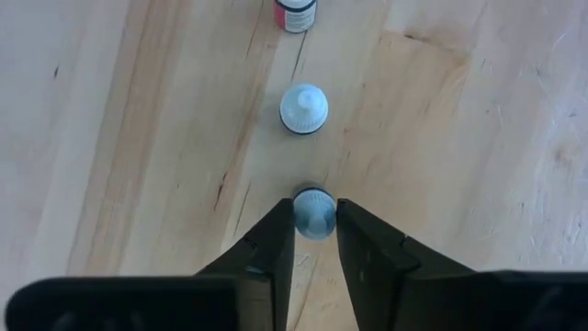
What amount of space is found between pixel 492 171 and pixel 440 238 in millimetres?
40

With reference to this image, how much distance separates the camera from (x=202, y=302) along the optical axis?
35 mm

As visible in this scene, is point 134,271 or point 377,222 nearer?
point 377,222

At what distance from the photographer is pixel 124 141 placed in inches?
5.55

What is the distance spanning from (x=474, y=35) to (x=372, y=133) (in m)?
0.066

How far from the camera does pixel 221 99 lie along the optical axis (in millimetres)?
140

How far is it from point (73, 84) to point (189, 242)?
0.094 metres

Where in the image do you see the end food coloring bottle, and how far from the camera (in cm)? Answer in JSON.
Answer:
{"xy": [313, 213], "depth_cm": 10.5}

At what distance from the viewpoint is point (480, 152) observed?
139mm

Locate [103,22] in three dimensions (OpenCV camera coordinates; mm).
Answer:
(-90, -68, 140)

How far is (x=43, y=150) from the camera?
0.142 meters

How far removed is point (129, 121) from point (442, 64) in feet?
0.491

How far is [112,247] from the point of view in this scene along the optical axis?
142 mm

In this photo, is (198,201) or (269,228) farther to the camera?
(198,201)

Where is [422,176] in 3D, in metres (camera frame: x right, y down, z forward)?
(0.060, 0.005, 0.139)

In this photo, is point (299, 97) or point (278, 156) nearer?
point (299, 97)

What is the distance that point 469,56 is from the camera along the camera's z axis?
0.138 m

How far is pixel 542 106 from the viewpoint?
13.8 cm
